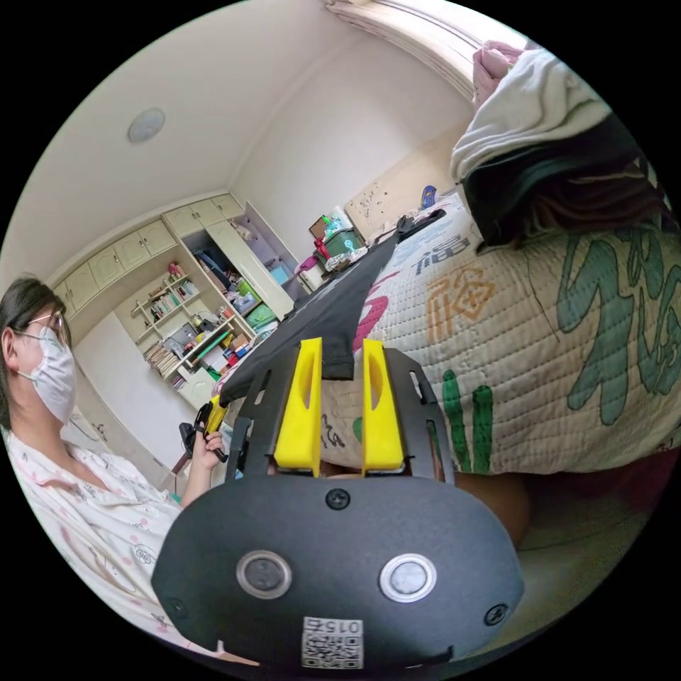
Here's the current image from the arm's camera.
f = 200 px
3D dist the point at (448, 190) to the point at (181, 252): 427cm.
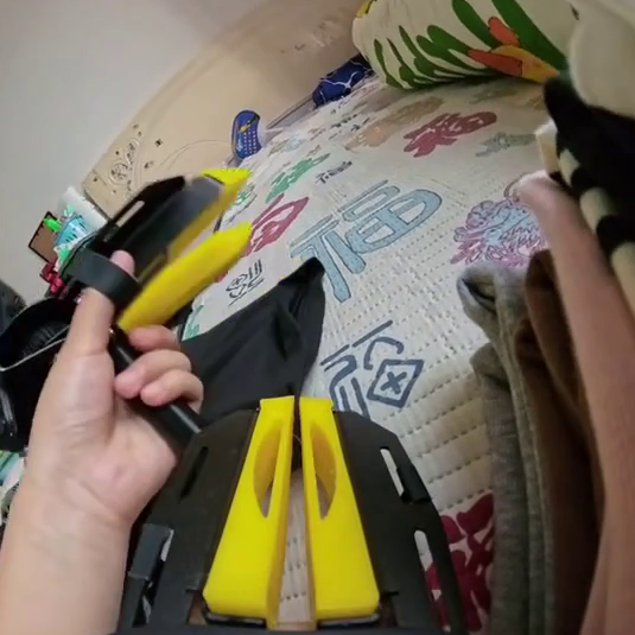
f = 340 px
3D dist the point at (537, 459) to the point at (262, 260): 49cm.
